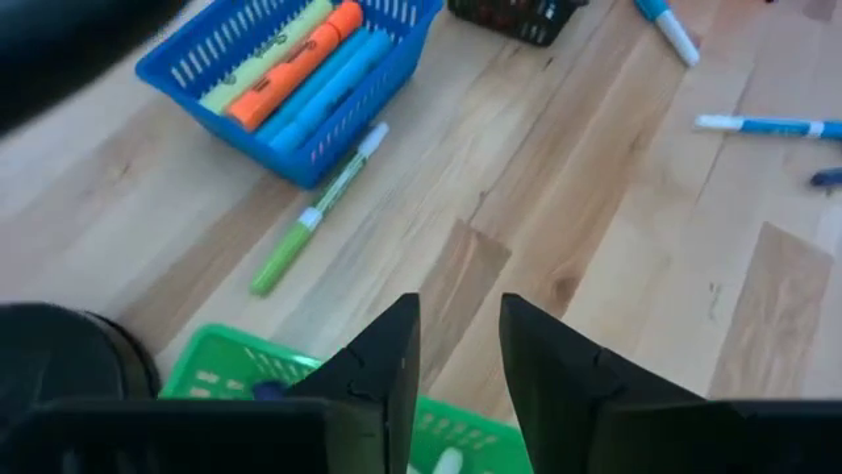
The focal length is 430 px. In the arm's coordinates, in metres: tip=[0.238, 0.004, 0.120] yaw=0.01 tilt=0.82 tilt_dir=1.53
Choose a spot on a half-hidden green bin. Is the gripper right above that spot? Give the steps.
Half-hidden green bin: pixel (250, 382)
Going straight down, the gripper lands at: (432, 389)
Offset right in the image ~ -0.093 m
Offset up in the image ~ 0.001 m
Image right, in the arm's axes = (cos(yaw), sin(yaw)) = (cos(0.01), sin(0.01)) = (1.000, 0.010)
Image up, in the arm's axes = (-sin(yaw), cos(yaw)) = (-0.010, 1.000)
Move = offset right * image right + offset up * image up = -0.093 * (1.000, 0.010) + 0.001 * (-0.010, 1.000) = (-0.093, 0.000) m
Goal = tip + move = (0.238, 0.004) + (-0.093, 0.000) = (0.145, 0.004) m
Length of the move = sqrt((-0.093)**2 + 0.000**2) = 0.093 m
Lined up (within 0.02 m)? 0.093 >= 0.02, so no
